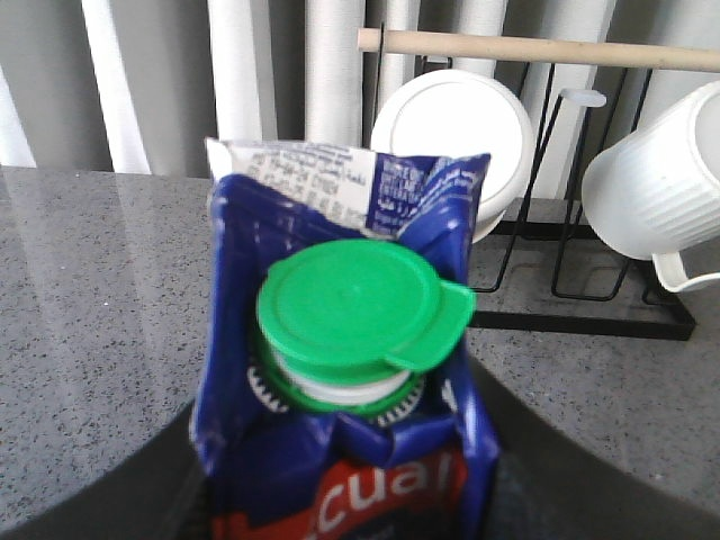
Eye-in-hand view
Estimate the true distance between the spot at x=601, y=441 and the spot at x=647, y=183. About 143 mm
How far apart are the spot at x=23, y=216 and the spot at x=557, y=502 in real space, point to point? About 514 mm
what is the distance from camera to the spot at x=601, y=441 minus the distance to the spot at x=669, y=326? About -71 mm
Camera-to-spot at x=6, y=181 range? About 523 mm
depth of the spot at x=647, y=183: About 306 mm
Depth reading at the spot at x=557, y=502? About 66 mm
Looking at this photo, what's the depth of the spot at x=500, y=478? About 76 mm
